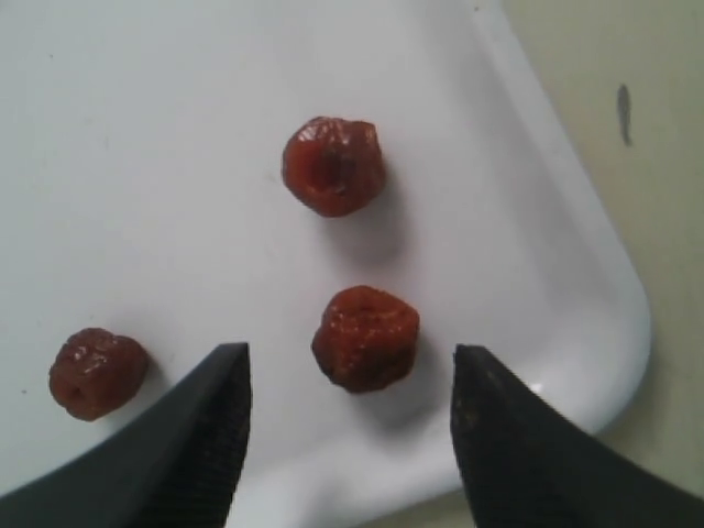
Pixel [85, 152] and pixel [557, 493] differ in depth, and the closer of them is pixel [557, 493].
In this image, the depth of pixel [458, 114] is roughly 13.6cm.
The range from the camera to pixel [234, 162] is 14.9cm.
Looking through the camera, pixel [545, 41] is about 13.2cm away.
